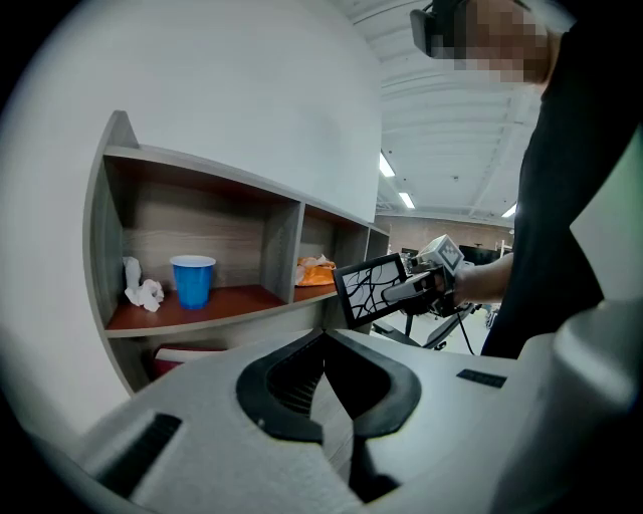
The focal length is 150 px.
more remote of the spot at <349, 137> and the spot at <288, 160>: spot at <349, 137>
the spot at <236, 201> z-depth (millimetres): 300
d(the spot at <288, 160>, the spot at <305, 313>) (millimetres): 510
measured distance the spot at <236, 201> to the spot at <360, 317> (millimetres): 353
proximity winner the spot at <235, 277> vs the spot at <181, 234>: spot at <181, 234>
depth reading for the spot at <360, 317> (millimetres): 265
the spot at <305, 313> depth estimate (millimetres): 541
